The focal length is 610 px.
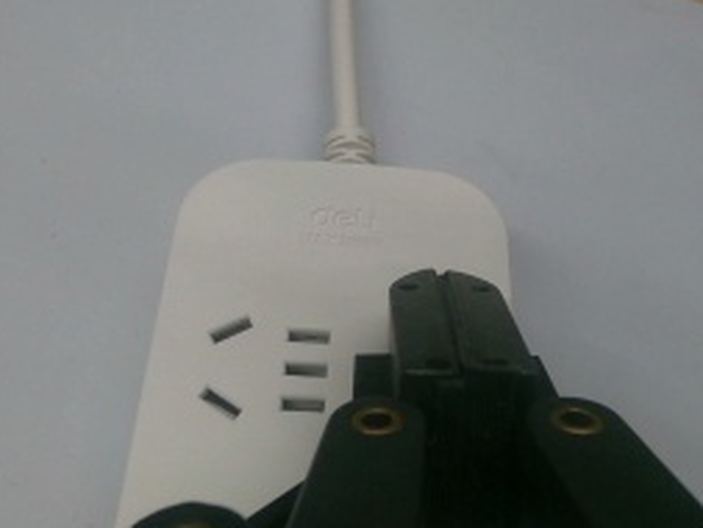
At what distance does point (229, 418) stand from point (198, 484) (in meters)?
0.011

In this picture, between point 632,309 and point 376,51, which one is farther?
point 376,51

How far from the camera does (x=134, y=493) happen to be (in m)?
0.096

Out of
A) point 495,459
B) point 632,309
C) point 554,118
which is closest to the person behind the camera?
point 495,459

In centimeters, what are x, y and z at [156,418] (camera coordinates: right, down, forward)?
(-3.3, 2.6, 10.2)

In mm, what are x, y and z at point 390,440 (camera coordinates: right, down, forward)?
(4, 20, 67)

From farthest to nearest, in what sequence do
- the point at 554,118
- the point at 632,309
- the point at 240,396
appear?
1. the point at 554,118
2. the point at 632,309
3. the point at 240,396

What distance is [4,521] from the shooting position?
0.399 feet

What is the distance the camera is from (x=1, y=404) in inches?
5.20

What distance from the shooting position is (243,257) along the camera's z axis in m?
0.115

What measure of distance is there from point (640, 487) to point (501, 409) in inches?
0.74

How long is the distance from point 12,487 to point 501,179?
13.8cm

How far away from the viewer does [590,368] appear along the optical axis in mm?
144

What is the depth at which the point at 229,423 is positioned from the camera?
100 millimetres

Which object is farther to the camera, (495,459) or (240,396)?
(240,396)

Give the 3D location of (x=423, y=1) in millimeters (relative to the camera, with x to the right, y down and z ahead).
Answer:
(23, -83, 193)

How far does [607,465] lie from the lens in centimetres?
6.2

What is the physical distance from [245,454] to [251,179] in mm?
54

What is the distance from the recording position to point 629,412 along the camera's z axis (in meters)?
0.140

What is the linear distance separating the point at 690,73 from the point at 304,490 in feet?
0.618

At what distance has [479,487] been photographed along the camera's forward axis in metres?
0.075

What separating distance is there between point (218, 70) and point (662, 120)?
5.20 inches

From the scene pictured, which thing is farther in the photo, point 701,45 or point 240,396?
point 701,45
